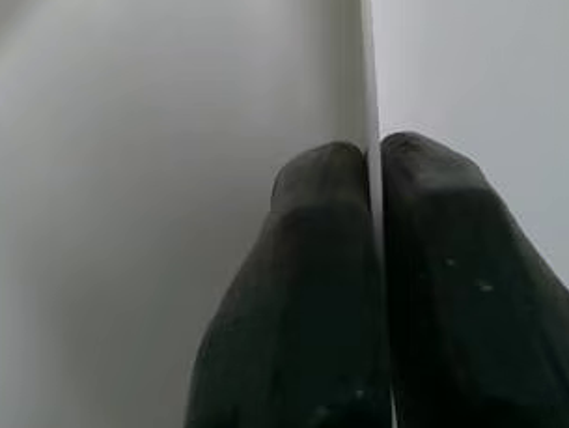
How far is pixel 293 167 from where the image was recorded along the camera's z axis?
0.287 ft

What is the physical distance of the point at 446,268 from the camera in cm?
6.5

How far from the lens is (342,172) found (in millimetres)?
79

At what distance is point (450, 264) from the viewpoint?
6.5cm
